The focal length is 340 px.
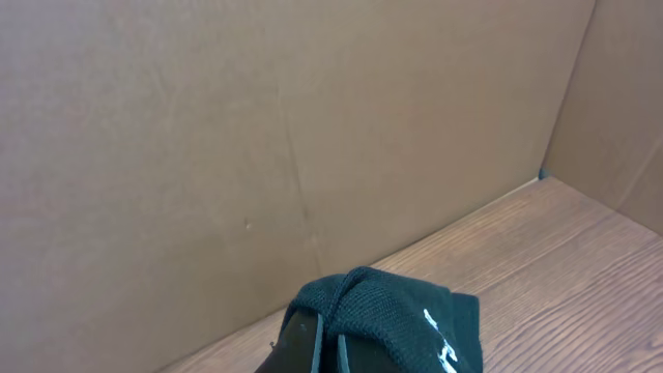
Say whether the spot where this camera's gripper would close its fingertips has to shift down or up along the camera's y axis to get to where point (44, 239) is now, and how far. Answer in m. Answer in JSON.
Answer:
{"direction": "down", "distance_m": 0.028}

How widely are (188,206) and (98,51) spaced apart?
0.212m

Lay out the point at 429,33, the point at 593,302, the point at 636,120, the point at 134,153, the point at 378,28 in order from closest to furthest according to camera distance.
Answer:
the point at 134,153 → the point at 378,28 → the point at 429,33 → the point at 593,302 → the point at 636,120

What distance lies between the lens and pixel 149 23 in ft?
1.082

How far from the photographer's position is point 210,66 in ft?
1.243

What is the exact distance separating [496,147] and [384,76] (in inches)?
15.32

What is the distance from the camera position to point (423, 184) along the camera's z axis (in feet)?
2.283

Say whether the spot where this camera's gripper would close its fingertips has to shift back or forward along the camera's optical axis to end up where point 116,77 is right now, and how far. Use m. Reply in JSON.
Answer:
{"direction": "forward", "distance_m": 0.246}

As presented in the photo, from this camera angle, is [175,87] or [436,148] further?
[436,148]

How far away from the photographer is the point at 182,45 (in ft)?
1.163

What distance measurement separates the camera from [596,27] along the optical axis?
26.11 inches

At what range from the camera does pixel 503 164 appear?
804mm

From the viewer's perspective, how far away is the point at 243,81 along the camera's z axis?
1.334 ft

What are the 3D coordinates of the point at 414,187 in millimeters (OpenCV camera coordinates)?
(167, -1, 687)

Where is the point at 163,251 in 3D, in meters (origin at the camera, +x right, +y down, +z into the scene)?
(-0.243, 0.091, 0.480)

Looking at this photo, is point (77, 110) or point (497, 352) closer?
point (77, 110)

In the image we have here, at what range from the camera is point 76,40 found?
310 millimetres

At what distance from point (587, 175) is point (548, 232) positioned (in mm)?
190

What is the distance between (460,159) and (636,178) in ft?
1.254

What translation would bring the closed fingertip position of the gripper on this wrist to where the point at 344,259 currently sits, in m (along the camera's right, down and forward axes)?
(0.025, 0.117, 0.610)

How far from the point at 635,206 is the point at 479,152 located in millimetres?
372

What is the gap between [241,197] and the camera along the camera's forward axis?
0.497 metres

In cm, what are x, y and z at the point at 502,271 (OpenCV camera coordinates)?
(35.2, 17.5, 69.3)

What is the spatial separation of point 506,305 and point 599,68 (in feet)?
1.712

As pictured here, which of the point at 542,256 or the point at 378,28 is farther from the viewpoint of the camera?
the point at 542,256

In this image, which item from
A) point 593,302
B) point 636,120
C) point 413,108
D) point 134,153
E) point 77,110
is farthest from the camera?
point 636,120

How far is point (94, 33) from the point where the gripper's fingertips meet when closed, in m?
0.361
